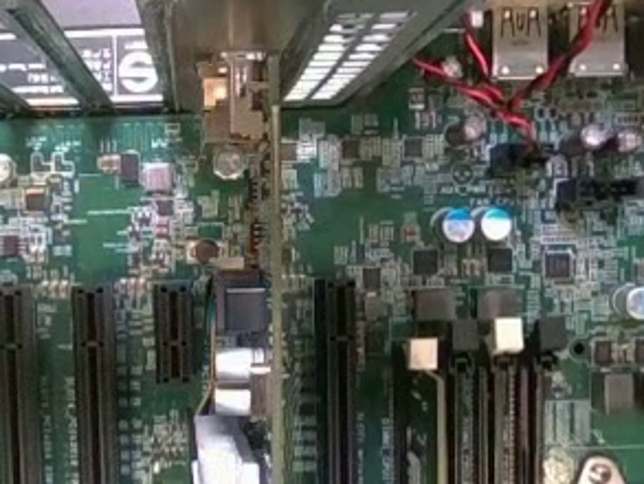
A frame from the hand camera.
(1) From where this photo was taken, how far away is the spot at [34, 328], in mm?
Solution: Around 211 mm.
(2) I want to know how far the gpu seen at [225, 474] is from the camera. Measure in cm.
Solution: Around 15.0 cm.
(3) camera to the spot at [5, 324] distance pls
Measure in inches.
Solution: Around 8.0 in.
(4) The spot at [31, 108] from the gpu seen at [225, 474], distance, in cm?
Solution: Around 10.6 cm.
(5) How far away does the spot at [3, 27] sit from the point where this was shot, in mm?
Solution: Around 130 mm.
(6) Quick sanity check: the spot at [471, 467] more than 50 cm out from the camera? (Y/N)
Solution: N.
